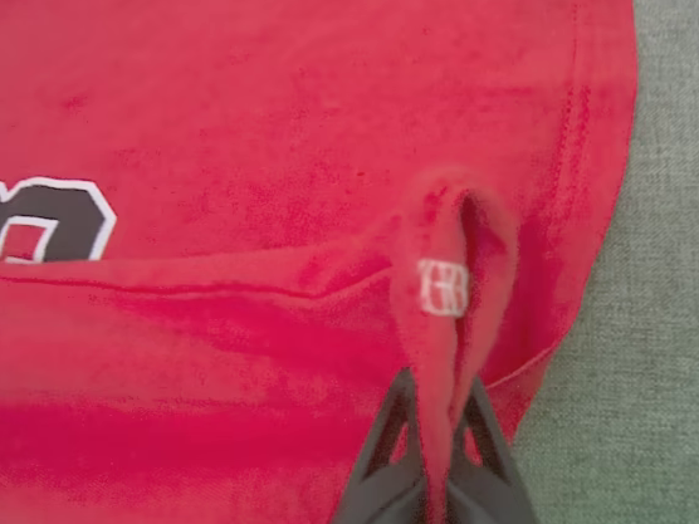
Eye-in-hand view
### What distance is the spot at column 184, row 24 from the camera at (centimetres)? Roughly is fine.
23cm.

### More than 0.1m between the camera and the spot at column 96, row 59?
Yes.

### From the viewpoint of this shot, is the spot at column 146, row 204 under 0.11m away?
No.

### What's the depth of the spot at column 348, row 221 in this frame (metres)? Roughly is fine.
0.17m.

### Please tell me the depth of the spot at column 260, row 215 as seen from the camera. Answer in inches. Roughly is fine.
7in.

